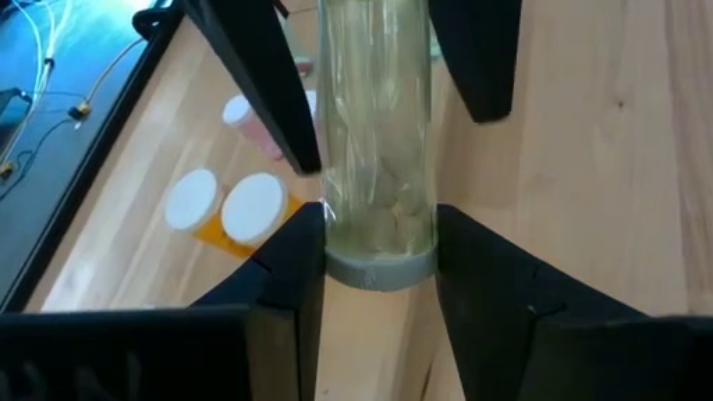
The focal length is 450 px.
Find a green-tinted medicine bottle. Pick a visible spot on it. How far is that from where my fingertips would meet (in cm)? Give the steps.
Where the fingertips would meet: pixel (383, 234), depth ≈ 11.0 cm
Green-tinted medicine bottle: pixel (375, 109), depth ≈ 9.3 cm
Ahead = object depth - fingertip depth = 9.3 - 11.0 = -1.7 cm
Right of the fingertips ≈ -0.3 cm
Down from the fingertips ≈ -2.9 cm
Total distance = sqrt(ahead^2 + right^2 + down^2) = sqrt((-1.7)^2 + (-0.3)^2 + (-2.9)^2) = 3.4 cm
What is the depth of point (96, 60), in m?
2.85
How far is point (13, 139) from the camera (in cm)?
275.5
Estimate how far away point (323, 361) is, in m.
0.28
